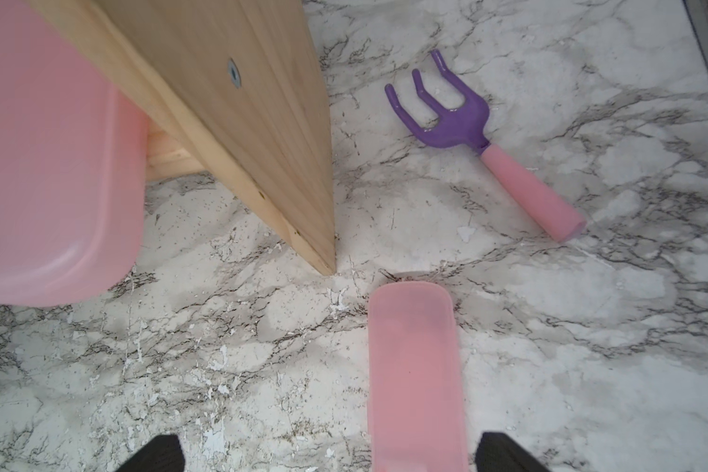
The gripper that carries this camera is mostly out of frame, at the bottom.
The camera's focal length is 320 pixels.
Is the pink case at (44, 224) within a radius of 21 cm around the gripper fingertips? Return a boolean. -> True
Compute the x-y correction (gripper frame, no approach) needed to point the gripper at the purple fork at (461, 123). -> Shift 13.7 cm right and 7.2 cm up.
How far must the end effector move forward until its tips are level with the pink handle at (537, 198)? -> 21.2 cm or so.
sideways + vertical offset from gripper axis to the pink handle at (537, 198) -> You'd move 18.5 cm right and 2.0 cm up.
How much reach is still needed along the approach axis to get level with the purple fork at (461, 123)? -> Looks like 28.3 cm.
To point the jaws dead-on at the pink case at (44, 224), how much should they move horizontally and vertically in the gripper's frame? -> It's 9.2 cm left and 5.5 cm up.
